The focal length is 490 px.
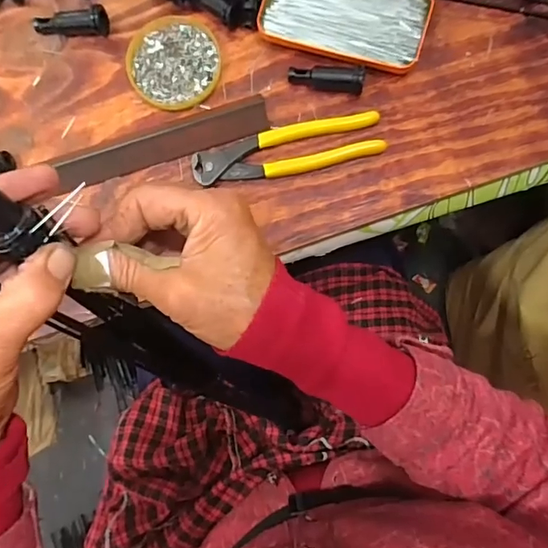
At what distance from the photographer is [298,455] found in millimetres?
464

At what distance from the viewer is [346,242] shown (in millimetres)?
450

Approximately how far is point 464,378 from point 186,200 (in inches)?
7.76

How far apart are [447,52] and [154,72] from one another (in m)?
0.27

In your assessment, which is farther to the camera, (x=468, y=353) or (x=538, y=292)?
(x=468, y=353)

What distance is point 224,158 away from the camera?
0.43 metres

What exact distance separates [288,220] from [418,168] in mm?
123

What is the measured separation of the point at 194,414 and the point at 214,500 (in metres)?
0.09

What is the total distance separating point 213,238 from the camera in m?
0.25

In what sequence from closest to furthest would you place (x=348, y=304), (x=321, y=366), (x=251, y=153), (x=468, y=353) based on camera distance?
1. (x=321, y=366)
2. (x=251, y=153)
3. (x=348, y=304)
4. (x=468, y=353)

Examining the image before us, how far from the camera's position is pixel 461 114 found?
43.9cm

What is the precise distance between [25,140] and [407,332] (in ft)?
1.43

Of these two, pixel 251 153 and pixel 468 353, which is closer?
pixel 251 153

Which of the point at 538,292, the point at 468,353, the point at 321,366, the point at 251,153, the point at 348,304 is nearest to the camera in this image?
the point at 321,366

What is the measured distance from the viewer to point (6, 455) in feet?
0.85

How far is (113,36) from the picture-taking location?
1.546ft

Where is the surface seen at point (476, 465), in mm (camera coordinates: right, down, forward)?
(122, 116, 287)

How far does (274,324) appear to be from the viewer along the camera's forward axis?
0.24 metres

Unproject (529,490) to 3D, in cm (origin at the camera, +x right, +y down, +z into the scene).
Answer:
(15.1, 12.8, 28.0)

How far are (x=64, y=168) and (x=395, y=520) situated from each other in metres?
0.38

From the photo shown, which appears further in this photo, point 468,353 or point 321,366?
point 468,353

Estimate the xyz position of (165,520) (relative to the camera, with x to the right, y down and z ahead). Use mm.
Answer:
(-105, 239, 461)

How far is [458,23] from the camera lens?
1.470 feet
